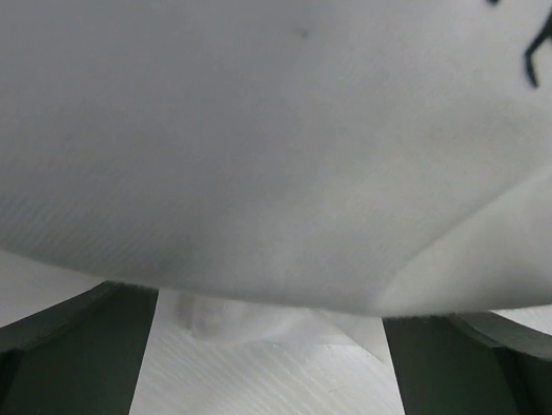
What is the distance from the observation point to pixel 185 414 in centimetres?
17.1

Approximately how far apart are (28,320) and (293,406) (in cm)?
13.5

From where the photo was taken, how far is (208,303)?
0.161 m

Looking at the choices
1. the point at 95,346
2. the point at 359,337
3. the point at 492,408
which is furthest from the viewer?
the point at 359,337

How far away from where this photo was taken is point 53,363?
79mm

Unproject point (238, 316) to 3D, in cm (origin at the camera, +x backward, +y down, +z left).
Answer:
(-16.6, 4.4, 1.5)

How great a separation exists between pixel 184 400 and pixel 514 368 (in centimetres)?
14.0

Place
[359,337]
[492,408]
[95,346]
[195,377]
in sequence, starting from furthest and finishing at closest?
[359,337] → [195,377] → [95,346] → [492,408]

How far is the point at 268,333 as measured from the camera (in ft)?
0.567

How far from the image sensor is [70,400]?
85mm

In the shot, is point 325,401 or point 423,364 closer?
point 423,364

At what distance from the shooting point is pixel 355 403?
20.0 cm

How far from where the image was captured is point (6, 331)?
0.084 meters

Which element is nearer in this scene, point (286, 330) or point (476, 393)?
point (476, 393)

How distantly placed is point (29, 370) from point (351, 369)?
15.4 centimetres

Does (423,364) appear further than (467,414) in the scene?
Yes

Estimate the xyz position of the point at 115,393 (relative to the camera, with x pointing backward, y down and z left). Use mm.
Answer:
(-109, 50, 44)

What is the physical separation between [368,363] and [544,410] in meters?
0.144

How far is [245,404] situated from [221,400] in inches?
0.47

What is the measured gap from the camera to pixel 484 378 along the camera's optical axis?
7.6 centimetres

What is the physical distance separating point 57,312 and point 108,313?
1.3 centimetres

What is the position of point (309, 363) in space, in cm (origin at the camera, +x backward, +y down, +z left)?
(-18.5, 7.1, -1.5)

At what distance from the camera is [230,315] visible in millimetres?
165
